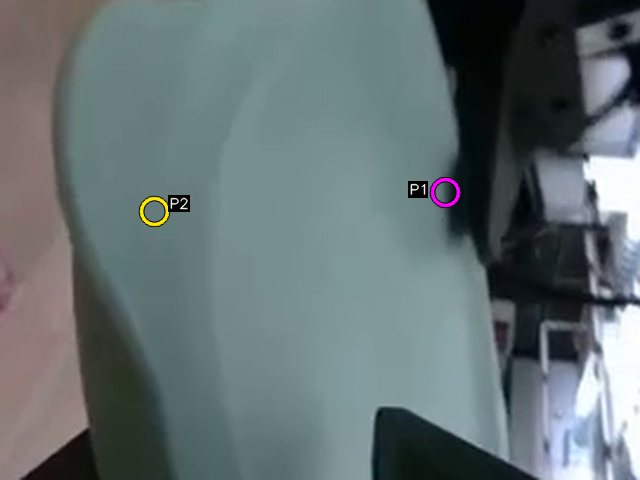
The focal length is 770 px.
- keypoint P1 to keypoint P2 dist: 134 millimeters
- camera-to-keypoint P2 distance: 84 millimeters
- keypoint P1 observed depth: 208 millimeters
